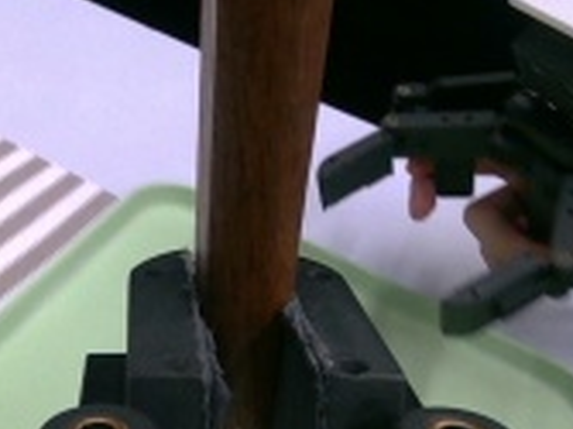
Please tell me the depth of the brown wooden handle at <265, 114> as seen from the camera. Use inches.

roughly 3.1 in

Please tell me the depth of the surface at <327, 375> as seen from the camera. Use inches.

roughly 3.1 in

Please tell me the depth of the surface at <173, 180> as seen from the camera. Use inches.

roughly 17.5 in

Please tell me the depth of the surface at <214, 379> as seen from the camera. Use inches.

roughly 3.1 in

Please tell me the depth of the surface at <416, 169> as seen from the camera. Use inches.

roughly 14.9 in

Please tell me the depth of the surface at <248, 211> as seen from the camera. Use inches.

roughly 3.3 in

